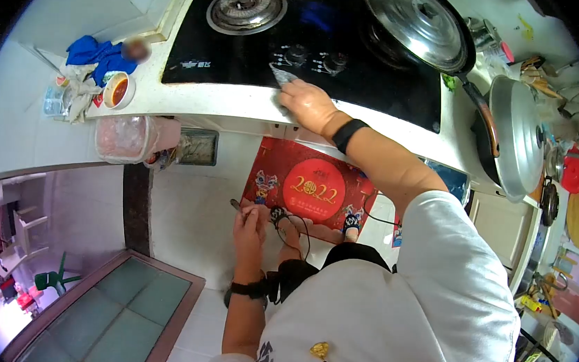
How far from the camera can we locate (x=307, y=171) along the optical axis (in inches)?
49.29

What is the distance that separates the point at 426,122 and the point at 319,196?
0.86 meters

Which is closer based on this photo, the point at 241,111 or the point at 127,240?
the point at 241,111

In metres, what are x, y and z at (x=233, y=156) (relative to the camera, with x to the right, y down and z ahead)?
(-0.314, -0.141, 1.172)

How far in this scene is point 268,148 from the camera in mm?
1233

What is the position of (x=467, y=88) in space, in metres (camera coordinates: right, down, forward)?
(0.393, -0.222, 0.317)

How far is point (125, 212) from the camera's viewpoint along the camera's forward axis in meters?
1.22

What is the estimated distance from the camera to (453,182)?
633 millimetres

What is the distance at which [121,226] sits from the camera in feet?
3.91

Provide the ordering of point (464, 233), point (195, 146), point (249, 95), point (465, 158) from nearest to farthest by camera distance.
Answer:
point (464, 233)
point (249, 95)
point (465, 158)
point (195, 146)

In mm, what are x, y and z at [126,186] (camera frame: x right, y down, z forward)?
(-1160, 5, 1204)

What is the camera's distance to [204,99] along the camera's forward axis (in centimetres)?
45.0

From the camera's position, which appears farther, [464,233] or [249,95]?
[249,95]

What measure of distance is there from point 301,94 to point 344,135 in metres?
0.11

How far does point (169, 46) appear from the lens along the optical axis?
1.395ft

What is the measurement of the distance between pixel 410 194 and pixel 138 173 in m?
1.52

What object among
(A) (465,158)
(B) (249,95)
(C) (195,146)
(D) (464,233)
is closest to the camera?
(D) (464,233)

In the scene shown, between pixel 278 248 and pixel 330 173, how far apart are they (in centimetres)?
53.8

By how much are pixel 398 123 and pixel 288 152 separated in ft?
2.62

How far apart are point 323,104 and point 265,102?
0.14 m

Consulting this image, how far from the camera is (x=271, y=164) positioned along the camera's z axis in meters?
1.24

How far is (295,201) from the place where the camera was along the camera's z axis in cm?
125.4
